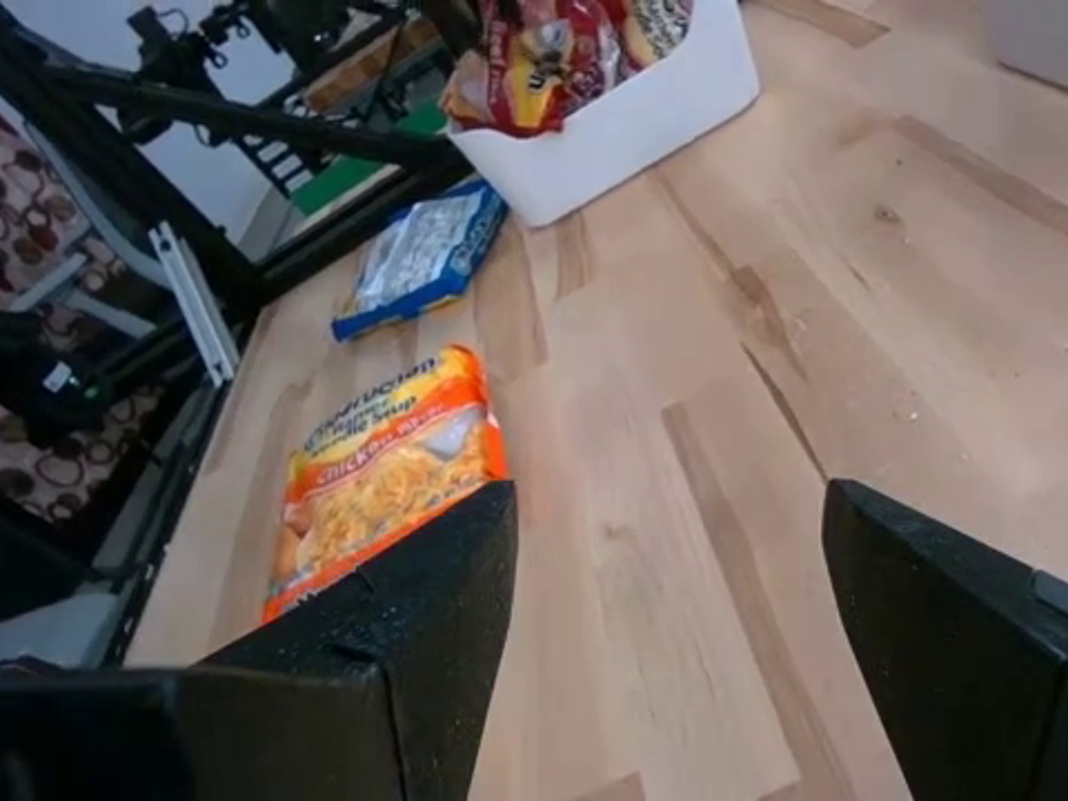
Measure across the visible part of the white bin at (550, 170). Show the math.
Actual size ~ 17.5 cm
Edge pixels: (491, 182), (746, 45)
Apparent size = sqrt((746 - 491)**2 + (182 - 45)**2) = 289 px
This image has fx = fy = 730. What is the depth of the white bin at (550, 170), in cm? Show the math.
Distance from the camera = focal length * actual size / apparent size = 730 * 17.5 / 289 = 44.2 cm
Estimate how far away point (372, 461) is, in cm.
33.7
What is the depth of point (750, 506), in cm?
25.1
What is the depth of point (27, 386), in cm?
67.9
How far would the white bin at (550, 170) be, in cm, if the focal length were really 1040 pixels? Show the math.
Distance from the camera = focal length * actual size / apparent size = 1040 * 17.5 / 289 = 63.0 cm
